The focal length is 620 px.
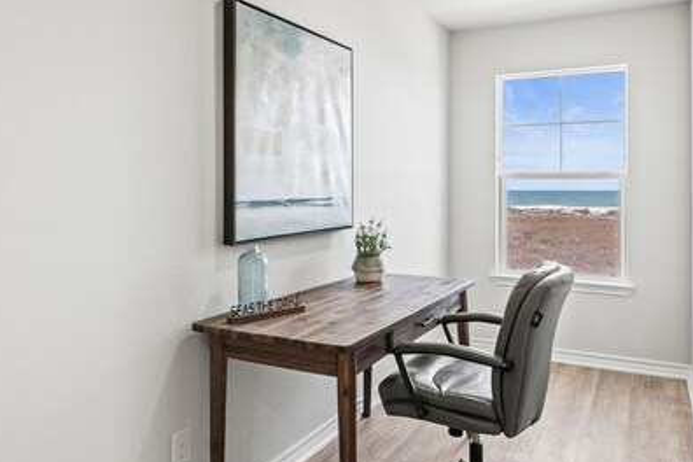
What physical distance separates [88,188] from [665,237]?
379 centimetres

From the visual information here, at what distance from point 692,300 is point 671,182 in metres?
0.78

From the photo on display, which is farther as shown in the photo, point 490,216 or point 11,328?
point 490,216

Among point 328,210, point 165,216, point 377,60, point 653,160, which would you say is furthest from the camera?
point 653,160

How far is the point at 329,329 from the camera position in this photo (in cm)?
216

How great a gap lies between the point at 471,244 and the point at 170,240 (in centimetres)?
311

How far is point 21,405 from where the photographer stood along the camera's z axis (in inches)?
65.3

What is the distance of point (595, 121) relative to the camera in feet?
14.4

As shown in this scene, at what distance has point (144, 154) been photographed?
78.4 inches

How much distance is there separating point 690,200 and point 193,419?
11.4 ft

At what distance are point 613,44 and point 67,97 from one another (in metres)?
3.78

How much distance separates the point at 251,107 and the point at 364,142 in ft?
3.68

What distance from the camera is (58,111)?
170 centimetres

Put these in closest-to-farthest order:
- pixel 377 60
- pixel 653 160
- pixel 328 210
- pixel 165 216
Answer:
pixel 165 216, pixel 328 210, pixel 377 60, pixel 653 160

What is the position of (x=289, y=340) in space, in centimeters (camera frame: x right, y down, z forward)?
(-19, 36, 205)

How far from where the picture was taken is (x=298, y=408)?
286cm

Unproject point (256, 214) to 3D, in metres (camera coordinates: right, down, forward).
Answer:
(-0.36, -0.07, 2.45)

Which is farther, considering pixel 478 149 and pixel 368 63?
pixel 478 149

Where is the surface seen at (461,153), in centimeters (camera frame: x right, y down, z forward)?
(89, -61, 480)

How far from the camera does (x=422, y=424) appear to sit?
335 cm

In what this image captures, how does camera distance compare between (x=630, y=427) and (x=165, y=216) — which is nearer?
(x=165, y=216)

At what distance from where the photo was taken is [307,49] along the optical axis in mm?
2740

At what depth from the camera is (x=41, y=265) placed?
1683mm
